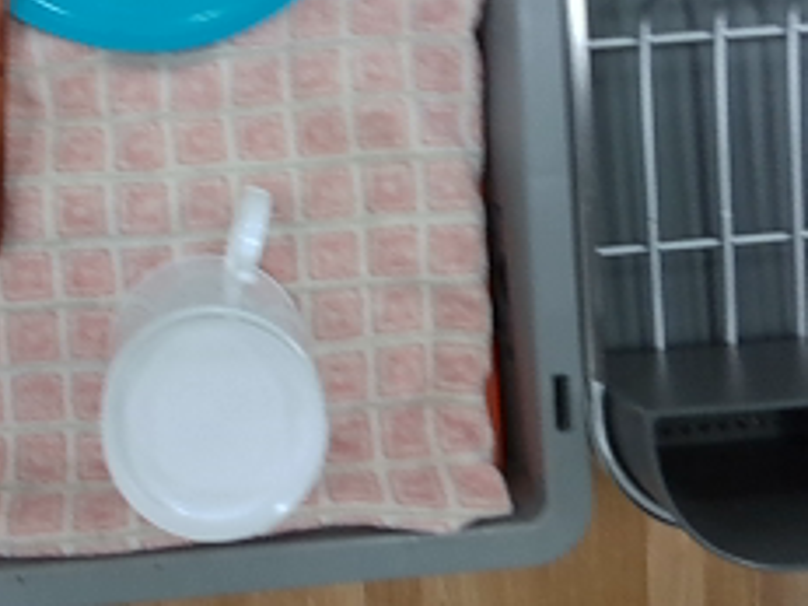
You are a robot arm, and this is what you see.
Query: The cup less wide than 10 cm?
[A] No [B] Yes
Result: B
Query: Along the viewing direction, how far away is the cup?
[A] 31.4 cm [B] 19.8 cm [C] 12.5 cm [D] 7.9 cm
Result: A
